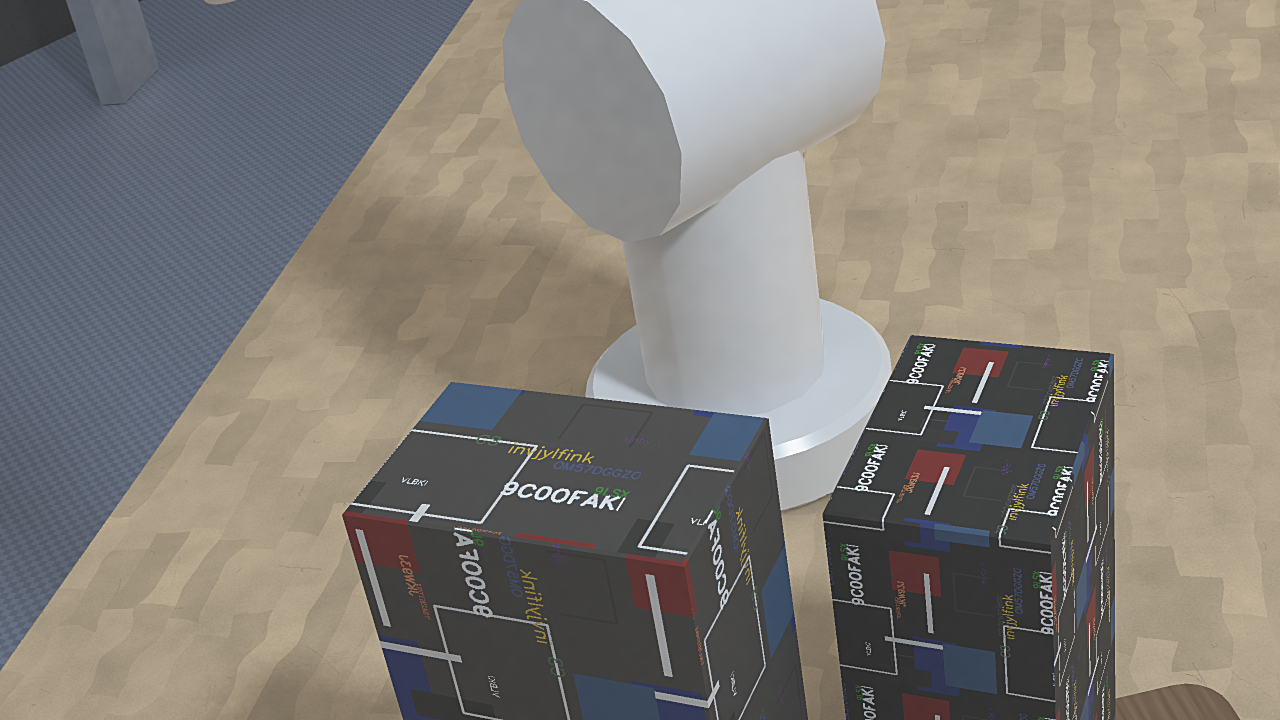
What's the distance to the spot at x=92, y=675 from the camera position?
1) 20.2 cm
2) 38.8 cm
3) 10.5 cm
4) 74.5 cm
4
Between the spot at x=823, y=199 and the spot at x=1107, y=555, how far is it?
1) 20.9 cm
2) 45.0 cm
3) 9.7 cm
4) 96.9 cm
2
From this vantage point, how far off is the spot at x=1107, y=555?
1) 10.3 cm
2) 32.5 cm
3) 18.3 cm
4) 57.7 cm
4
How much farther away does the spot at x=359, y=598 sit than the spot at x=477, y=648?
1) 26.6 cm
2) 17.2 cm
3) 7.2 cm
4) 11.2 cm
1
The spot at x=716, y=354: more than 200 cm from the lens or not?
1) No
2) Yes
1
Quick one: depth of the spot at x=680, y=309?
1) 15.7 cm
2) 34.3 cm
3) 74.7 cm
3
Let me know the depth of the spot at x=823, y=199.
1) 185.6 cm
2) 99.7 cm
2
